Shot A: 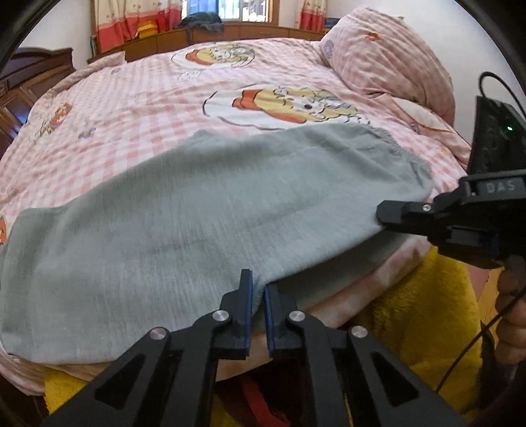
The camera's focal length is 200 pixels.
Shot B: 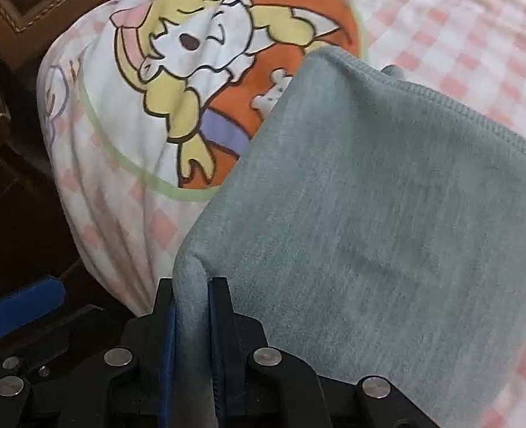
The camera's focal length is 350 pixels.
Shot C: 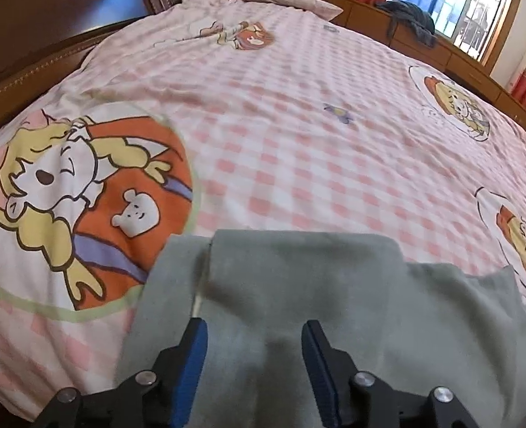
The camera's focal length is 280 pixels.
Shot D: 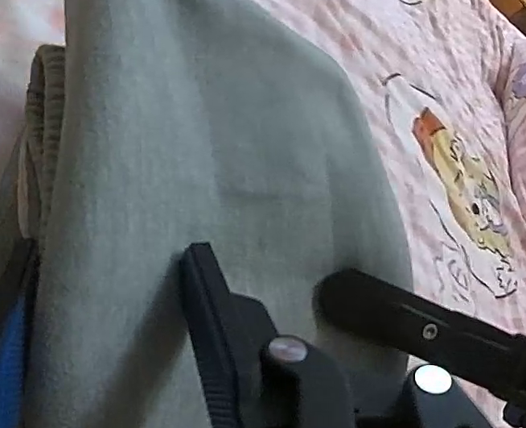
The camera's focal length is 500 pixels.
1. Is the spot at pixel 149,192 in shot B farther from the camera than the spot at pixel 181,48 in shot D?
Yes.
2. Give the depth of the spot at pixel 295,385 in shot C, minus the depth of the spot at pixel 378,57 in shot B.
-102 mm.
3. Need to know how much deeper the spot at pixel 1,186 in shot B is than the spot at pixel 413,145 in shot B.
128 mm.
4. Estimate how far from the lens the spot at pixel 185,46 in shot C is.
457 mm.
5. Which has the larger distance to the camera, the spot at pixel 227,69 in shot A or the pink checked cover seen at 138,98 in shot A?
The spot at pixel 227,69 in shot A.
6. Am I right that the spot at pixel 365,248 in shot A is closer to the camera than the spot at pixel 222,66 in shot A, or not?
Yes.
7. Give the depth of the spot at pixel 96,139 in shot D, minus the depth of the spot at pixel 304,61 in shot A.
-565 mm.
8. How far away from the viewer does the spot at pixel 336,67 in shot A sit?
538 mm.
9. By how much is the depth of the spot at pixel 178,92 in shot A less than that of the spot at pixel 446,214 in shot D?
118 mm.
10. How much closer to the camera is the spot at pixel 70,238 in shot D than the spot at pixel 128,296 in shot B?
195 mm.
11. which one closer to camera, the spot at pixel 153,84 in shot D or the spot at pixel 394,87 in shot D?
The spot at pixel 153,84 in shot D.
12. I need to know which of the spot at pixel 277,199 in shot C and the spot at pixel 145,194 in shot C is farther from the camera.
The spot at pixel 277,199 in shot C.
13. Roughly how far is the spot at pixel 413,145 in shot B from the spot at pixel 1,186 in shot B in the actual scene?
338 mm.
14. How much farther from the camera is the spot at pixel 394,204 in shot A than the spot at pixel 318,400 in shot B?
60 mm.
